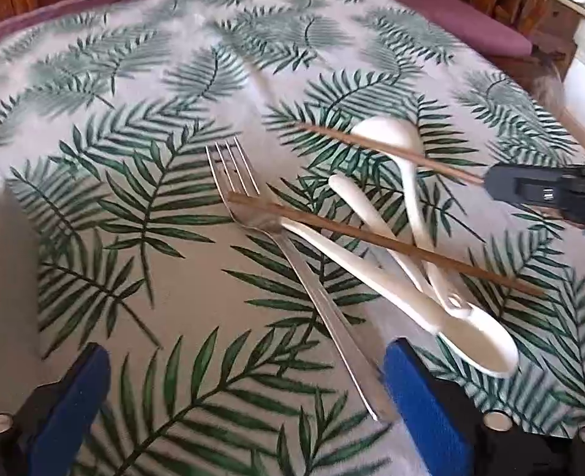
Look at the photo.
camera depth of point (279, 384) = 0.162m
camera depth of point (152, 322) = 0.171m
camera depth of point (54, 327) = 0.160m
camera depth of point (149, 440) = 0.137m
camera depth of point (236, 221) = 0.216m
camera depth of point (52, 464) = 0.062m
